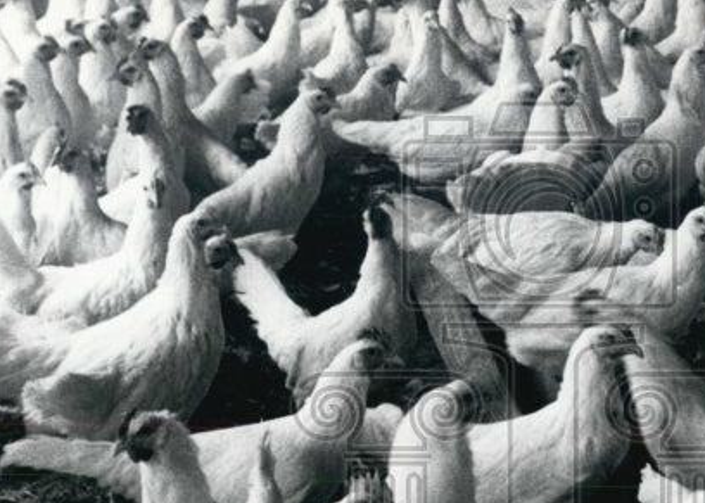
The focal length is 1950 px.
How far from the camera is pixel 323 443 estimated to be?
3973mm

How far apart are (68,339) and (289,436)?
0.63 metres

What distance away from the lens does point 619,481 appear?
3.92 meters

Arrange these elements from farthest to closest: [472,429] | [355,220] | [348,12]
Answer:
[348,12] → [355,220] → [472,429]

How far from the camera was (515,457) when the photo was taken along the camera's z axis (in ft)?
12.7

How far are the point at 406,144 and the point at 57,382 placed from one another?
66.2 inches

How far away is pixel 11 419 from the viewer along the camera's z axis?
4.35 meters

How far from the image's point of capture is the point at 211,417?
4.40m

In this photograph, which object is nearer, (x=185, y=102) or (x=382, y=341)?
(x=382, y=341)

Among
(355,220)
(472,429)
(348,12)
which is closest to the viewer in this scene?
(472,429)

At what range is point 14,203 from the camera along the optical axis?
4.80m

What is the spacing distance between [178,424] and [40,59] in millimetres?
2143

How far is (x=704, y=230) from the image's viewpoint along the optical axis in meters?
4.44

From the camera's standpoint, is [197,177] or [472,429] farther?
[197,177]

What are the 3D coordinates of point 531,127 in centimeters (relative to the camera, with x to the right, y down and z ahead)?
(48, -34, 528)

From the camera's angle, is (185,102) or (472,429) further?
(185,102)

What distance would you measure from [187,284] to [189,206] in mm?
758

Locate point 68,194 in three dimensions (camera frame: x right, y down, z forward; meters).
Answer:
(-0.69, -0.14, 4.84)

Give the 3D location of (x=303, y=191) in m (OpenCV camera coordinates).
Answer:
(-0.13, -0.16, 5.25)

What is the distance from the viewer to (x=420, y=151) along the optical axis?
18.6 ft

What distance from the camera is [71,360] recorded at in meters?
4.28

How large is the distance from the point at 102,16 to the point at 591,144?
1.77m

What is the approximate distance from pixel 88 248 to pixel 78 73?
3.40 feet
